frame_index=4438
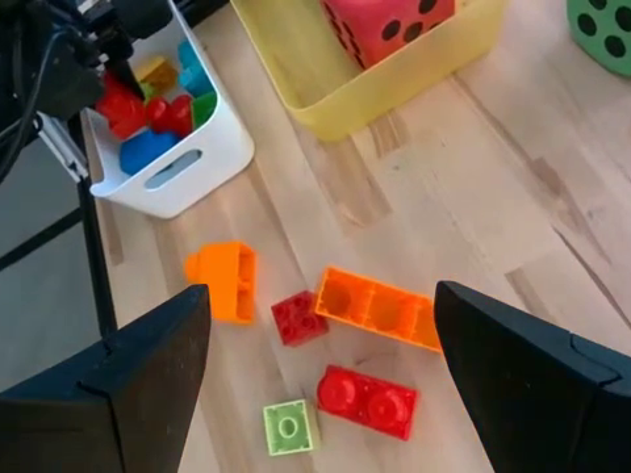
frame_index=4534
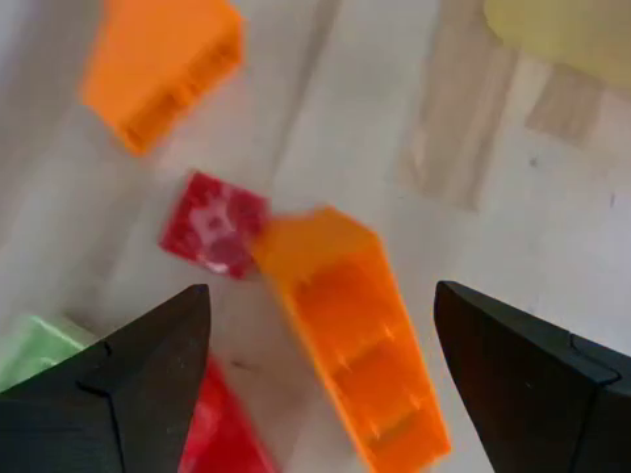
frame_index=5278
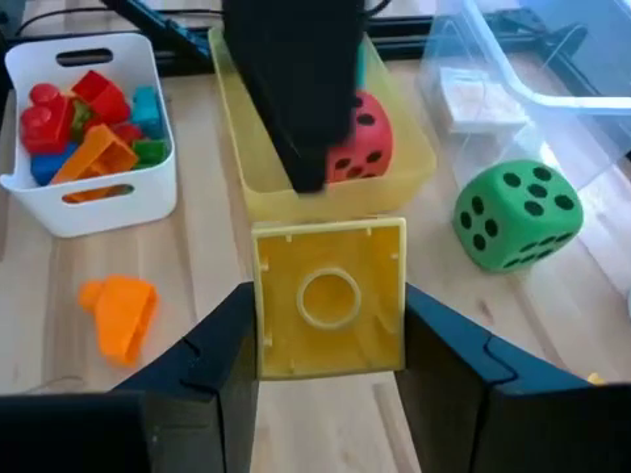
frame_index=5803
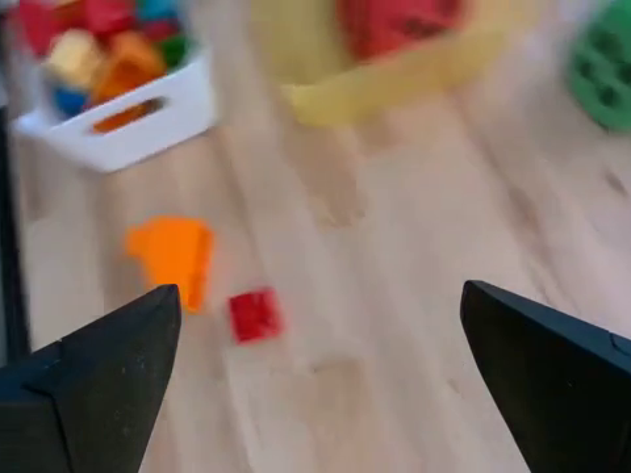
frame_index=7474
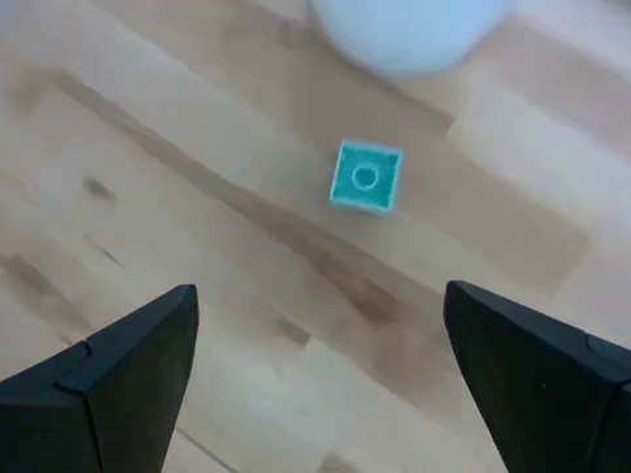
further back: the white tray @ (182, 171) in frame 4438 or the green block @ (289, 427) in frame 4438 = the white tray
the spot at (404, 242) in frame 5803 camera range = 315 mm
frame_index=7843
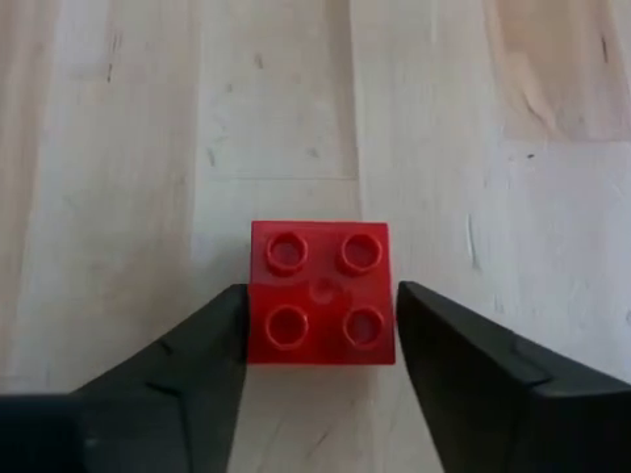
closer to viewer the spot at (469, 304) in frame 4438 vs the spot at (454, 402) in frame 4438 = the spot at (469, 304) in frame 4438
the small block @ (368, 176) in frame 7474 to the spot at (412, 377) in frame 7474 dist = 111 mm
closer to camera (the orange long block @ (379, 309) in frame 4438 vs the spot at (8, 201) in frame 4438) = the orange long block @ (379, 309) in frame 4438
